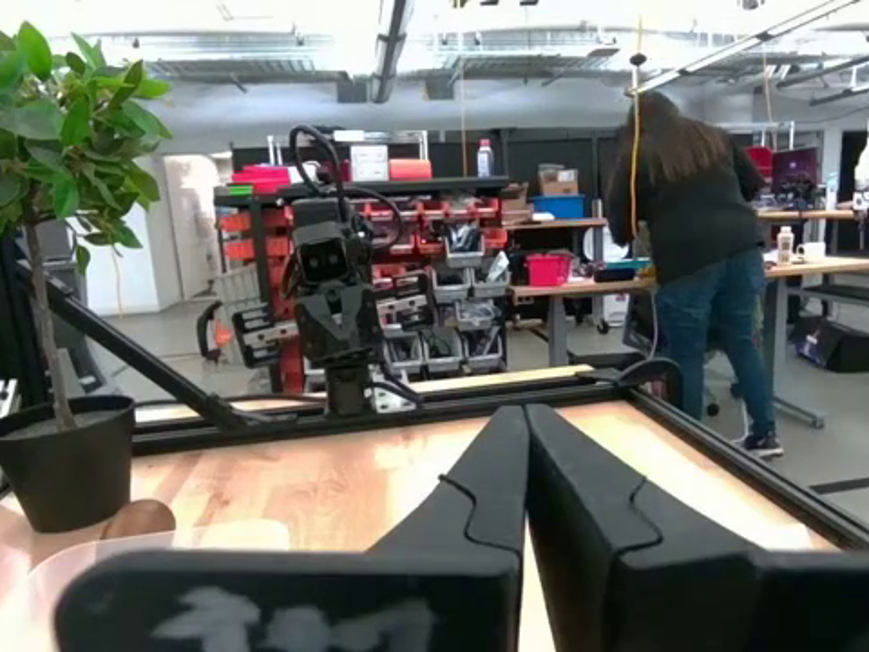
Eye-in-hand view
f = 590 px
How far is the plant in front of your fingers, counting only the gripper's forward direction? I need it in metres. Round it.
0.31 m.
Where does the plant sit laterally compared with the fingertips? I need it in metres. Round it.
0.31 m left.
